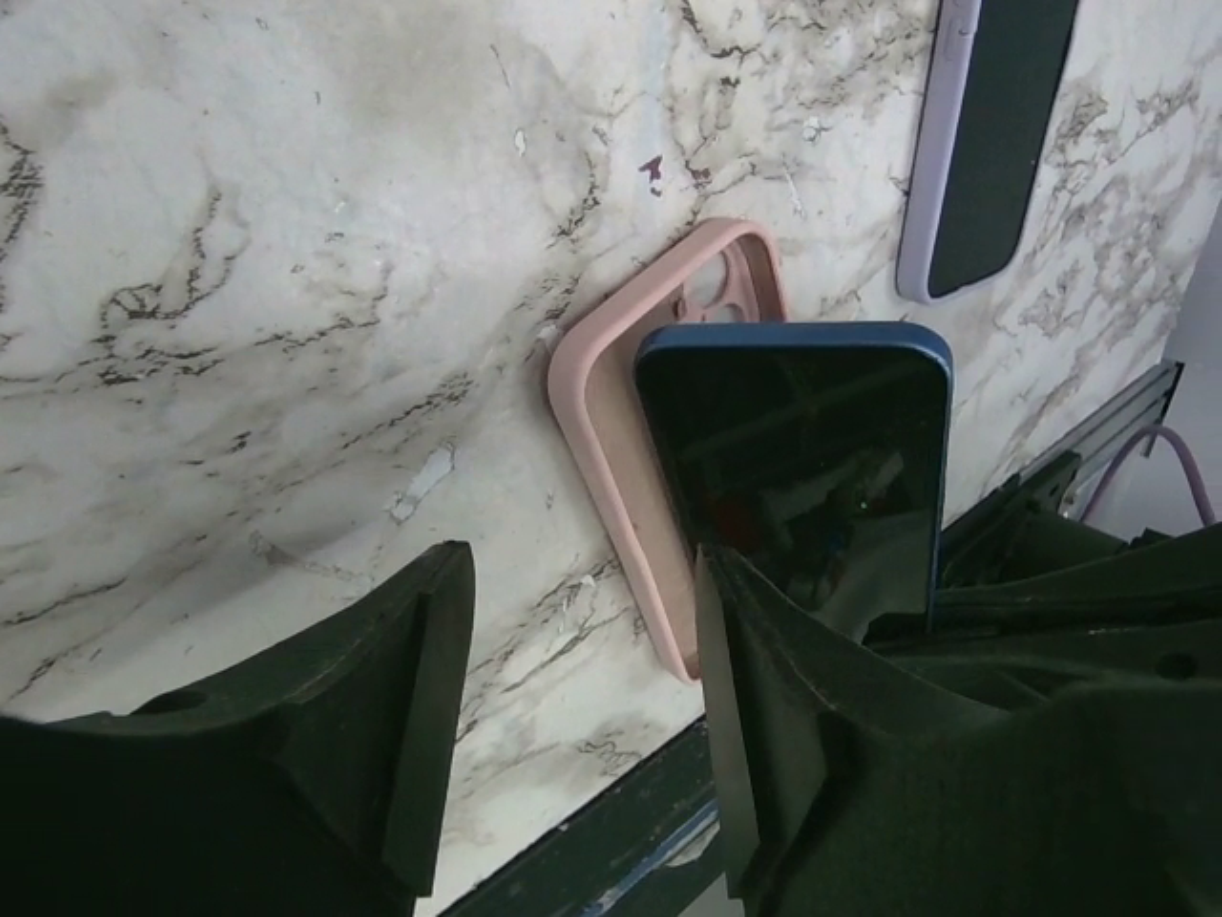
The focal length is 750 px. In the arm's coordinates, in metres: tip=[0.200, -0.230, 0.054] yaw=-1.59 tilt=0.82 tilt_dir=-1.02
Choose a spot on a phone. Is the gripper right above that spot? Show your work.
Phone: pixel (799, 434)
Where the gripper would land: (469, 489)
Offset right in the picture: about 0.063 m
Offset up in the picture: about 0.011 m
Picture right, in the arm's axes = (cos(yaw), sin(yaw)) = (cos(-1.59), sin(-1.59)) = (-0.019, -1.000)
Picture up, in the arm's axes = (-sin(yaw), cos(yaw)) = (1.000, -0.019)
Move = offset right * picture right + offset up * picture up = 0.063 * (-0.019, -1.000) + 0.011 * (1.000, -0.019) = (0.010, -0.063) m
Target = tip + move = (0.200, -0.230) + (0.010, -0.063) = (0.210, -0.293) m
Length of the move = sqrt(0.010^2 + (-0.063)^2) = 0.064 m
Lined up (within 0.02 m)? 0.064 >= 0.02, so no
